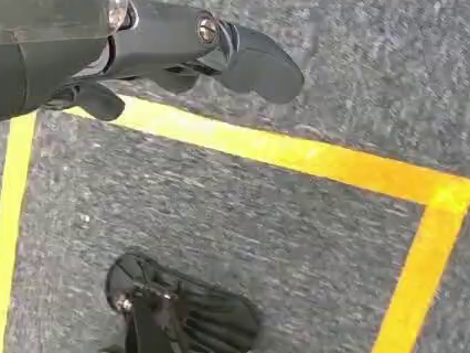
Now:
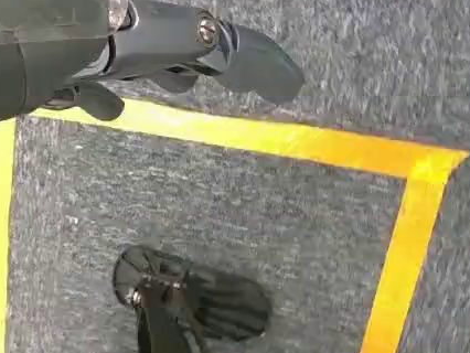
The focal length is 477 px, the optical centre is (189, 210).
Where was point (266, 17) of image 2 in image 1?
[297, 31]
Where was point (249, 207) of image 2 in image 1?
[263, 221]
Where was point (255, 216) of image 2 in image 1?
[268, 230]
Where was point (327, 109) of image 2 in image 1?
[350, 129]
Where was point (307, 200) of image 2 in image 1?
[322, 218]
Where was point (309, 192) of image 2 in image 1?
[325, 210]
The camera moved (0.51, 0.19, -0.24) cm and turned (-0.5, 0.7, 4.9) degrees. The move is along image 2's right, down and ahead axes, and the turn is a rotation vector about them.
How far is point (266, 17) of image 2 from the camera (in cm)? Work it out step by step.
Match in image 1: (297, 31)
Lens distortion: small
Without the rotation = (297, 31) rotated by (0.5, -0.7, -4.9) degrees = (275, 18)
Disparity in x = 275 − 266 = 9 px, too small to triangulate
Depth by eye ≈ 27.9 cm
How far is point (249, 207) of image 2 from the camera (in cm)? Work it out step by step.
Match in image 1: (263, 221)
Lens distortion: small
Without the rotation = (263, 221) rotated by (0.5, -0.7, -4.9) degrees = (258, 211)
Disparity in x = 258 − 249 = 9 px, too small to triangulate
Depth by eye ≈ 30.2 cm
